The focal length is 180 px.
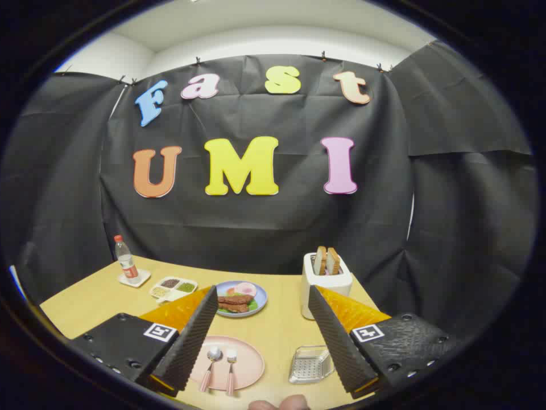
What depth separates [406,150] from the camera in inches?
28.82

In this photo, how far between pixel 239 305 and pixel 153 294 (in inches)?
12.15

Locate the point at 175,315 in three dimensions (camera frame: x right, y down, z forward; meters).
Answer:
(-0.060, 0.078, 0.080)

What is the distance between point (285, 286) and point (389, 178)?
735 mm

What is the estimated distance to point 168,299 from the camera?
17.43 inches

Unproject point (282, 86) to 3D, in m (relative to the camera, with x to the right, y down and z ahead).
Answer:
(0.055, -0.707, 0.761)

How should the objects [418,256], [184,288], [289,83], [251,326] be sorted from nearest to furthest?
[251,326], [184,288], [418,256], [289,83]

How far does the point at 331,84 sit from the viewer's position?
75.4 centimetres

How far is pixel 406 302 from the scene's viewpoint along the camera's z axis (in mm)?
615

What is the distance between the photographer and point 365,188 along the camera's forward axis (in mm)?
787

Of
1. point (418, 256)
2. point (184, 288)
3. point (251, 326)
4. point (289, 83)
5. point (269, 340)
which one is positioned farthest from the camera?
point (289, 83)

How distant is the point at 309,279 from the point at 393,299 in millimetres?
774

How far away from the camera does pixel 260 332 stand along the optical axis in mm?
372

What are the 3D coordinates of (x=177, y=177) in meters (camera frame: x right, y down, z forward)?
(-0.464, -0.156, 0.795)

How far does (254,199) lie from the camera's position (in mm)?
798

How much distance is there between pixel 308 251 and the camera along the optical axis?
0.811 metres

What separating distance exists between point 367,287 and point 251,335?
0.729 meters

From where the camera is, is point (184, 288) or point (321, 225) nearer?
point (184, 288)

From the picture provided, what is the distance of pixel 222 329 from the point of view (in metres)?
0.367

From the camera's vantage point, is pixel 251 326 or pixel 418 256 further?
pixel 418 256

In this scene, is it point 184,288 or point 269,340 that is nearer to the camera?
point 269,340

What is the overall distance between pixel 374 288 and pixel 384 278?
87 mm

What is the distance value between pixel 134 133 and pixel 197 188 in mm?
635
